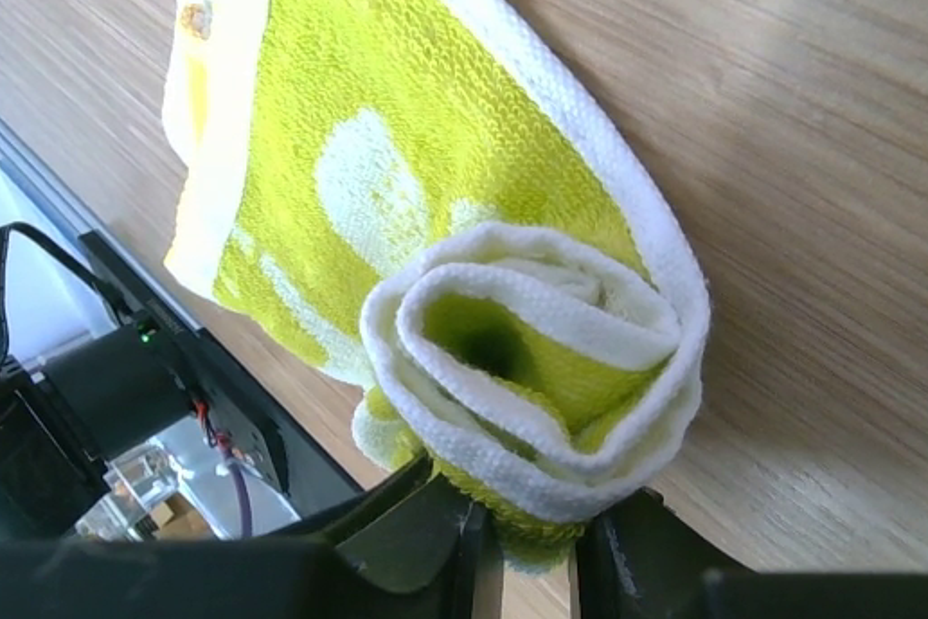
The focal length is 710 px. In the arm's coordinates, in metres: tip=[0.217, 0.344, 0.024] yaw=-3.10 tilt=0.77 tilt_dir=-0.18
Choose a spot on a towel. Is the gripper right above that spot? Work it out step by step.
Towel: at (410, 195)
Going straight down, the gripper lands at: (577, 402)
Gap right in the picture: about -0.037 m
Gap up in the picture: about 0.042 m
Picture right, in the arm's axes = (cos(yaw), sin(yaw)) = (cos(-3.10), sin(-3.10)) = (-0.999, -0.042)
Picture up, in the arm's axes = (-sin(yaw), cos(yaw)) = (0.042, -0.999)
Move = gap right * picture right + gap up * picture up = -0.037 * (-0.999, -0.042) + 0.042 * (0.042, -0.999) = (0.039, -0.040) m
New position = tip + move = (0.217, 0.344) + (0.039, -0.040) = (0.256, 0.304) m
Length of the move = sqrt(0.039^2 + (-0.040)^2) = 0.056 m
Lined up (within 0.02 m)? 0.056 >= 0.02, so no
